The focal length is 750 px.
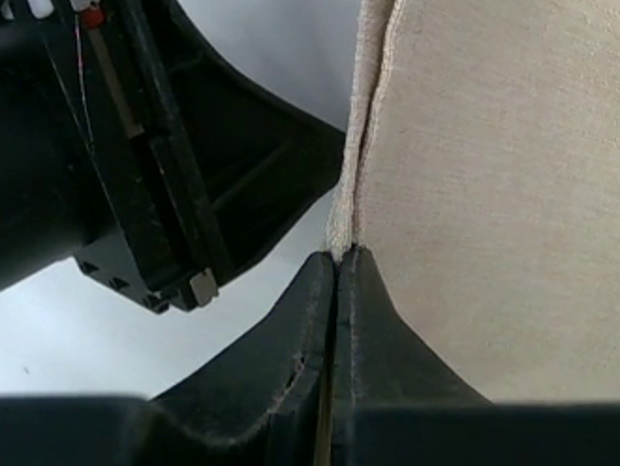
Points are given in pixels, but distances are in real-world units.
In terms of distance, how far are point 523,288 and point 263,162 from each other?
0.088 m

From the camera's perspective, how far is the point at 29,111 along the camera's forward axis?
0.596 feet

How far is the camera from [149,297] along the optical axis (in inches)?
7.85

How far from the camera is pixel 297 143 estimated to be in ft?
0.791

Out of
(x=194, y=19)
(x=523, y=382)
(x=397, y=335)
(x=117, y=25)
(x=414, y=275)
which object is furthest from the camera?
(x=194, y=19)

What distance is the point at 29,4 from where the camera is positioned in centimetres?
17.1

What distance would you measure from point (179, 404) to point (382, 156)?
0.120 meters

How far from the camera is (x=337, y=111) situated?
27.5 cm

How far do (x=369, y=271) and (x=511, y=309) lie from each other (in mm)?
107

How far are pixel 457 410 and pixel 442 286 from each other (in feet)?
0.599

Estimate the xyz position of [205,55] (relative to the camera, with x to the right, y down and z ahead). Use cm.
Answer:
(-2.8, -4.8, 20.2)

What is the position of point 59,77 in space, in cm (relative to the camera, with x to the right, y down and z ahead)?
(-5.7, -3.6, 17.2)

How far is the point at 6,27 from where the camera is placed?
182 mm

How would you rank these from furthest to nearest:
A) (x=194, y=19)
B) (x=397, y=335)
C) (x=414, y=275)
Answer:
(x=194, y=19)
(x=414, y=275)
(x=397, y=335)

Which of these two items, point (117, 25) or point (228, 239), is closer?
point (117, 25)

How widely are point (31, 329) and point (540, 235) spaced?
24.7 centimetres

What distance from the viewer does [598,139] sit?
0.207m

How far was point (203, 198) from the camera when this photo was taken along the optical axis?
20.3 centimetres

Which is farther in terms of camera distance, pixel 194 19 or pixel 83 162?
pixel 194 19

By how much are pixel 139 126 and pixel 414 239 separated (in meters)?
0.078

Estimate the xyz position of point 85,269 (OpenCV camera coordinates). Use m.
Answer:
(-0.065, 0.010, 0.224)

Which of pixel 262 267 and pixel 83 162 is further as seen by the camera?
pixel 262 267

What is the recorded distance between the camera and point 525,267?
0.216 metres
